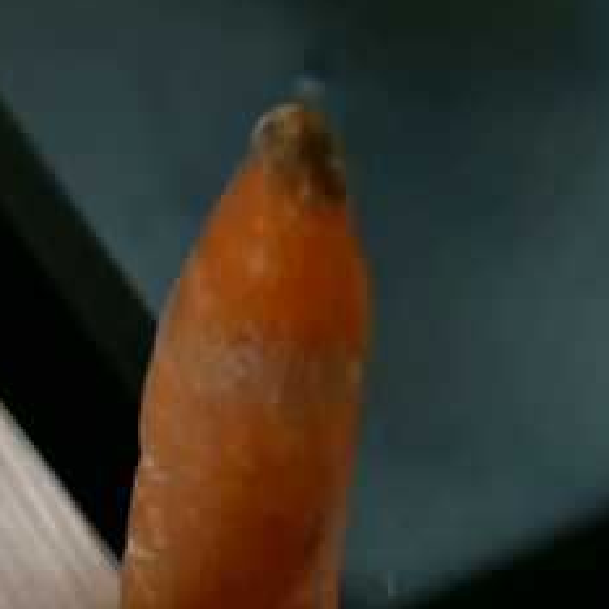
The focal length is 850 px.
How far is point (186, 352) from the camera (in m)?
0.071
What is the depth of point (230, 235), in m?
0.070
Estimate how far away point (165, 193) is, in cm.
20.7
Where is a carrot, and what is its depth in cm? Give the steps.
Location: (264, 329)
Endpoints: (140, 462), (347, 486)
Apparent span = sqrt((347 - 140)^2 + (486 - 462)^2) = 208 px
Physical span: about 1.8 cm
Distance = focal length * physical span / apparent span = 850 * 1.8 / 208 = 7.4 cm
